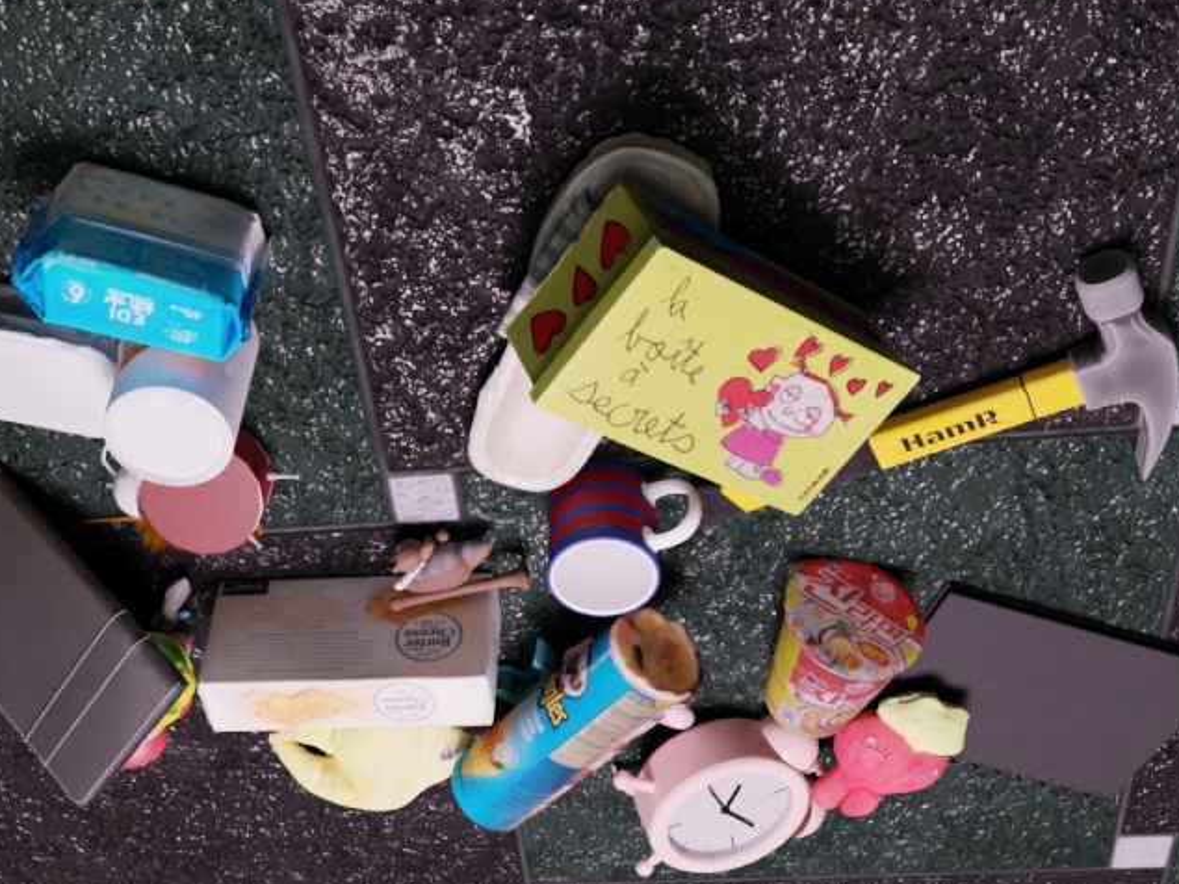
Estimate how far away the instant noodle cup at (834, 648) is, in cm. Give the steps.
Edge pixels: (831, 558), (831, 736)
True size ≈ 12.8 cm
Apparent size = 736 - 558 = 178 px
Focal length ≈ 1700 px
Distance = focal length * true size / apparent size = 1700 * 12.8 / 178 = 122.2 cm
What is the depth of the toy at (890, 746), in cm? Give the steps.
Edge pixels: (812, 792), (969, 713)
True size ≈ 13.3 cm
Apparent size = sqrt((969 - 812)^2 + (792 - 713)^2) = 176 px
Distance = focal length * true size / apparent size = 1700 * 13.3 / 176 = 128.5 cm
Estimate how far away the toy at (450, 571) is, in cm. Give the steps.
Edge pixels: (386, 600), (528, 573)
True size ≈ 10.2 cm
Apparent size = sqrt((528 - 386)^2 + (600 - 573)^2) = 145 px
Distance = focal length * true size / apparent size = 1700 * 10.2 / 145 = 119.6 cm
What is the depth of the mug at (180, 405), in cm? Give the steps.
Edge pixels: (252, 325), (127, 472)
True size ≈ 12.0 cm
Apparent size = sqrt((252 - 127)^2 + (472 - 325)^2) = 193 px
Distance = focal length * true size / apparent size = 1700 * 12.0 / 193 = 105.7 cm
